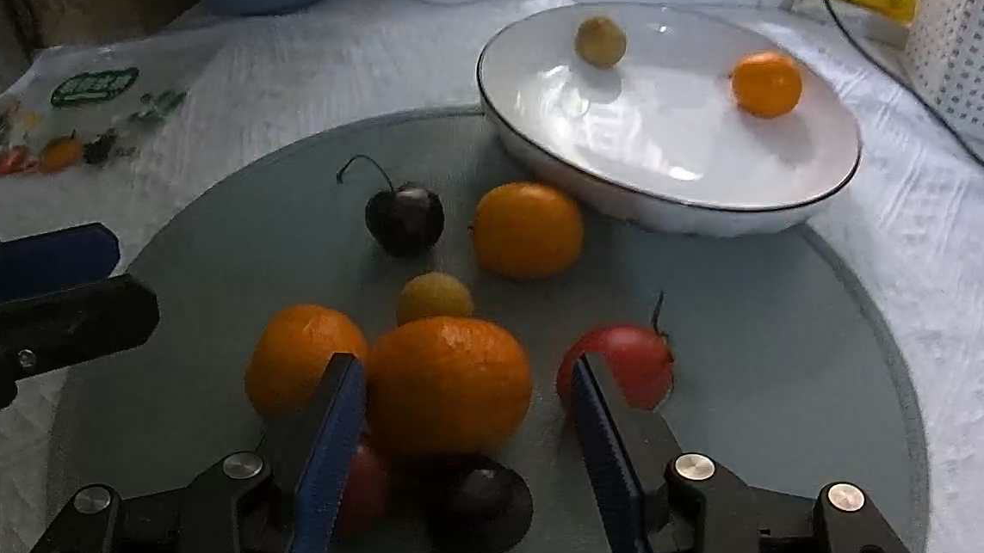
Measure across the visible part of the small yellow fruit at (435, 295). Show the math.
Actual size ≈ 2.2 cm
Edges: (397, 300), (470, 292)
Size in the image = √((470 - 397)² + (300 - 292)²) = 73 px
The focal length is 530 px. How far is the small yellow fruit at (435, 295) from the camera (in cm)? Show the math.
Depth = focal length · actual size / size in the image = 530 · 2.2 / 73 = 16.0 cm
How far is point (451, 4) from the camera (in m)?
0.349
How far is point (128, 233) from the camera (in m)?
0.214
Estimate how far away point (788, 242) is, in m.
0.184
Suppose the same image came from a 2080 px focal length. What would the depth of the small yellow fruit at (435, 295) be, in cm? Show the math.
Depth = focal length · actual size / size in the image = 2080 · 2.2 / 73 = 62.7 cm
